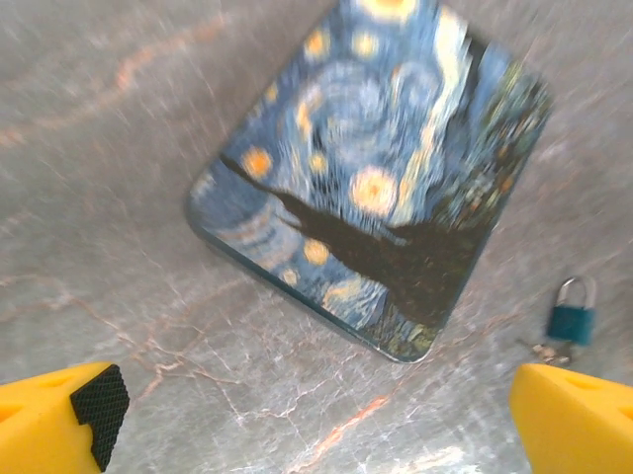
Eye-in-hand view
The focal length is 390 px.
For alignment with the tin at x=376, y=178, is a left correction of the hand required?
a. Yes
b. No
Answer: b
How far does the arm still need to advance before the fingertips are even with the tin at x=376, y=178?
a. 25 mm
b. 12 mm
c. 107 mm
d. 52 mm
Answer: c
